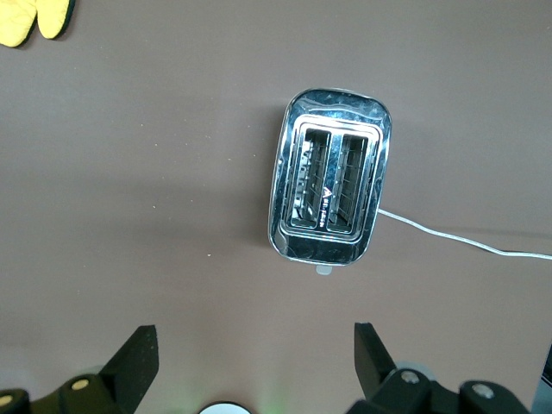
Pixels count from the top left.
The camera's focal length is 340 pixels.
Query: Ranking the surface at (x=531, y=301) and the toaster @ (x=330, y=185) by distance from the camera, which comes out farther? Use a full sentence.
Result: From the camera's viewpoint, the farther of the surface at (x=531, y=301) and the toaster @ (x=330, y=185) is the surface at (x=531, y=301).
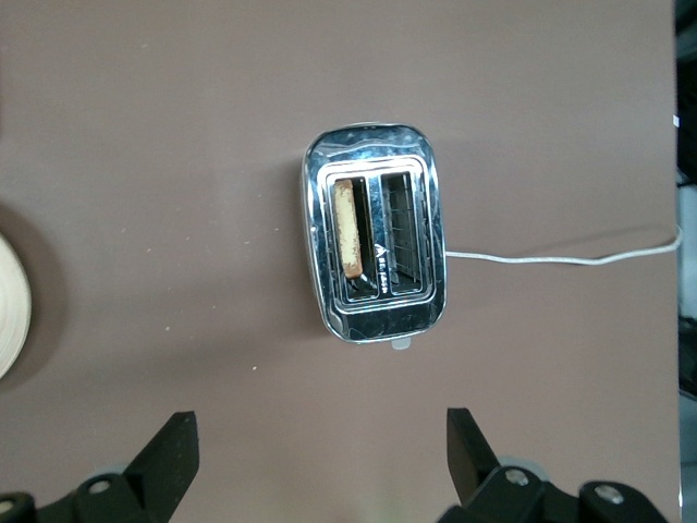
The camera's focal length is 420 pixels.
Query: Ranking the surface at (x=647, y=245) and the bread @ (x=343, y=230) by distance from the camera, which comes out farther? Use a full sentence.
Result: From the camera's viewpoint, the farther of the surface at (x=647, y=245) and the bread @ (x=343, y=230) is the surface at (x=647, y=245).
